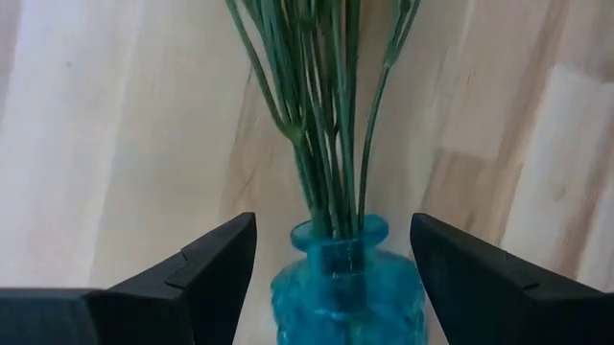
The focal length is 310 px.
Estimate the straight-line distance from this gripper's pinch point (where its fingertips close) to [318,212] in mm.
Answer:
9

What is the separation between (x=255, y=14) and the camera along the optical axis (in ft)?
0.364

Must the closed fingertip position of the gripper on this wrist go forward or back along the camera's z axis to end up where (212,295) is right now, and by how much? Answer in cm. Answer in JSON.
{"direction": "back", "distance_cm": 4.2}

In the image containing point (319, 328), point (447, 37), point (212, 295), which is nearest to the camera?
point (212, 295)

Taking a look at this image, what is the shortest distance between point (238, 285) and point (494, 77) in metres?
0.129

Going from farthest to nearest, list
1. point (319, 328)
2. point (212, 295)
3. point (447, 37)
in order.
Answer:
1. point (447, 37)
2. point (319, 328)
3. point (212, 295)

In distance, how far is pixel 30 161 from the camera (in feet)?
0.379

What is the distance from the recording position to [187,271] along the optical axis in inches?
2.50

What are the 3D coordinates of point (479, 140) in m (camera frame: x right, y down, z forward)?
(0.073, -0.015, 0.132)

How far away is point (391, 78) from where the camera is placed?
0.126m

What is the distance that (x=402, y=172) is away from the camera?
130 millimetres

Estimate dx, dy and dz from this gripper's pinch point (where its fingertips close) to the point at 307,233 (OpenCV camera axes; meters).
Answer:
(-0.011, 0.002, 0.005)

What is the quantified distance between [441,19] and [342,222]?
92mm

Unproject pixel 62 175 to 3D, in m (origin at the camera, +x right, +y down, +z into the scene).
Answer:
(-0.094, 0.000, 0.117)

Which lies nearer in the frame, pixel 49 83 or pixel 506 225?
pixel 49 83

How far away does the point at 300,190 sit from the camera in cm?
12.7

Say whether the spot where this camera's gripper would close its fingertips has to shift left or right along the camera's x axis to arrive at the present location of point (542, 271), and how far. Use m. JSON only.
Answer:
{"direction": "right", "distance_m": 0.041}

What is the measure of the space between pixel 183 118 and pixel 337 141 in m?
0.059

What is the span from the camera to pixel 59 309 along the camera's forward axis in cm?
3.4

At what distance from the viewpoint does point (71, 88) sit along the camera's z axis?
0.374 feet

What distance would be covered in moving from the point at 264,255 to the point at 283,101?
0.206 ft

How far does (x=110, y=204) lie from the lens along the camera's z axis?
0.393 ft

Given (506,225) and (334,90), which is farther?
(506,225)

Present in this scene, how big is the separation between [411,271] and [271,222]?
0.057m

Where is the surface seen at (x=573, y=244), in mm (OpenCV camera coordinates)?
(122, 32, 142)

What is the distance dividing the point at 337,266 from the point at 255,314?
5.1cm

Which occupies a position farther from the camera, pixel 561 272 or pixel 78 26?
pixel 561 272
